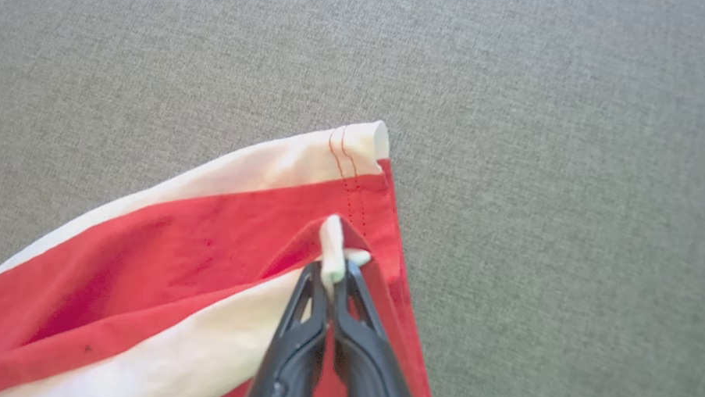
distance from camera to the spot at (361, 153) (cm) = 16.6
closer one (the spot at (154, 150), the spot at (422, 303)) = spot at (422, 303)
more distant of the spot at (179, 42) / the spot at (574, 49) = spot at (179, 42)
